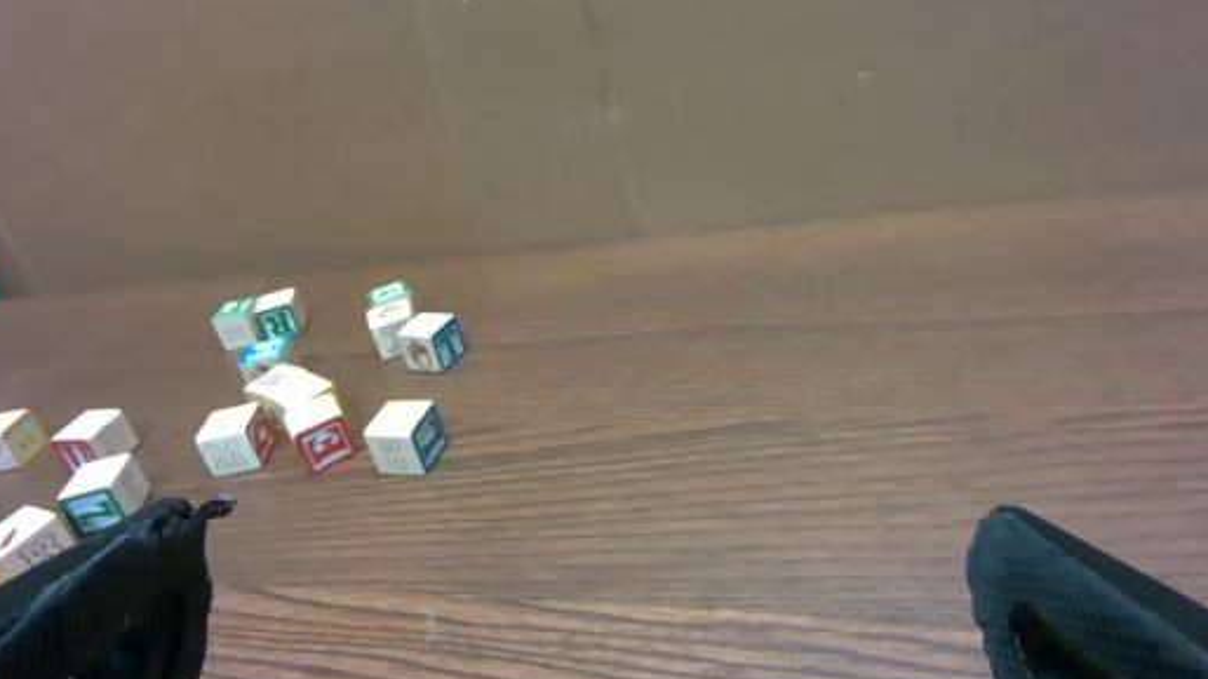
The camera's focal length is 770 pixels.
(1) Tell me how wide the smooth wooden cube at pixel (233, 440) is. I need it in metres.
Solution: Roughly 0.041 m.
(2) Give me the range from the camera to the smooth wooden cube at pixel (233, 440). I need it in metres.
Solution: Roughly 0.449 m.
